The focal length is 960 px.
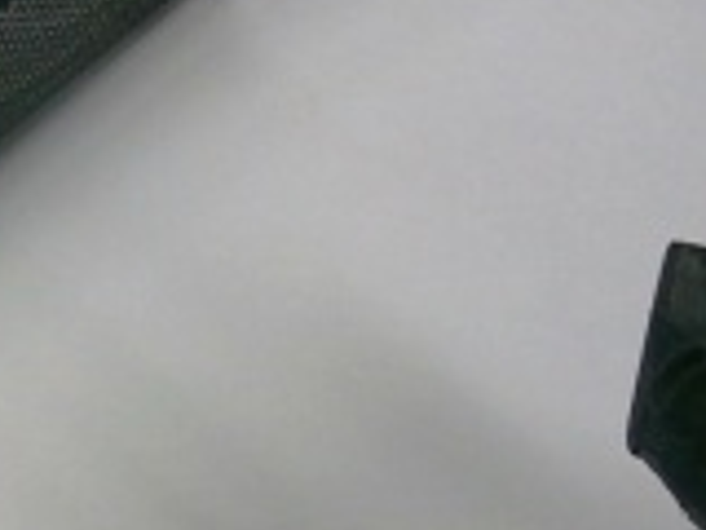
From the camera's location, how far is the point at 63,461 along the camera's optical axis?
0.242m

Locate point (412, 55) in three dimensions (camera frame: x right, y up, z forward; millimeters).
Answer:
(19, 72, 336)

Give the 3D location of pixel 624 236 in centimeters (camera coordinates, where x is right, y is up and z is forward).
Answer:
(7.4, 0.8, 29.0)

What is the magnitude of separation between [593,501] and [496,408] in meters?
0.031

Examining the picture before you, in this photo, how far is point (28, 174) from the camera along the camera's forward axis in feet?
0.990

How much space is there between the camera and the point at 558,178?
0.992ft

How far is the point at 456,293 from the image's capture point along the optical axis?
27.7 centimetres

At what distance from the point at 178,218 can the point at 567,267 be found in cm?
11.3

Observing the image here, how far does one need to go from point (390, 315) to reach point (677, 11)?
0.159 metres

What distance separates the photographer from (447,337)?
267mm

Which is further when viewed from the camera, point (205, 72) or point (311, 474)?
point (205, 72)

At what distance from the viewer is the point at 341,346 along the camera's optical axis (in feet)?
0.870

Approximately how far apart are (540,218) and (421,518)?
100 millimetres

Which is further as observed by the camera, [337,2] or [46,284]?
[337,2]

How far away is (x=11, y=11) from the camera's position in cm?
26.9

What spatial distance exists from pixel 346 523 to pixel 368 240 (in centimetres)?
8.7

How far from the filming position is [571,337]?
0.268 meters

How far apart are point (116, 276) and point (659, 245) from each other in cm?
15.3

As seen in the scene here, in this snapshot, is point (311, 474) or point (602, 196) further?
point (602, 196)

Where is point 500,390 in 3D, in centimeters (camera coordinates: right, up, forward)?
(3.6, -3.2, 25.8)

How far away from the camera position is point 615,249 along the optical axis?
0.941ft
